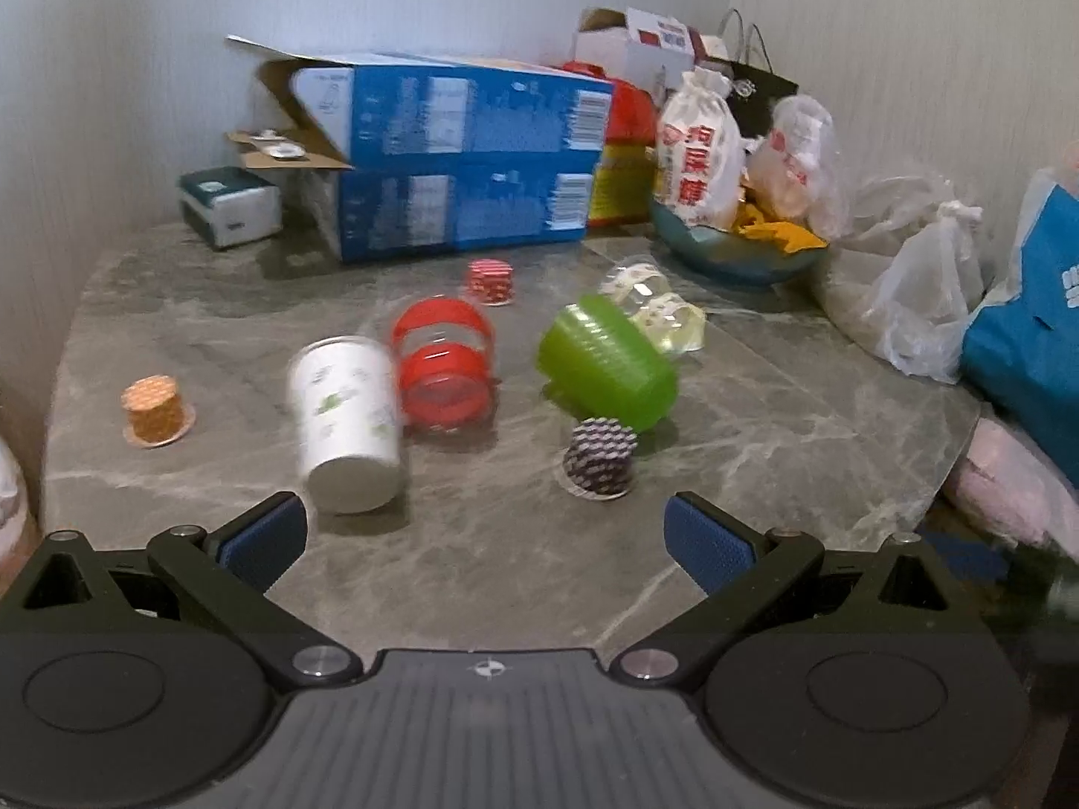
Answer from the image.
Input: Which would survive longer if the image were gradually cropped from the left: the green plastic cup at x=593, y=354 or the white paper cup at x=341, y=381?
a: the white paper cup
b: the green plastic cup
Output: b
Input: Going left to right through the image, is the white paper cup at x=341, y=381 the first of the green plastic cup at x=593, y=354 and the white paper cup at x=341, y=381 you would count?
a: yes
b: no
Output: a
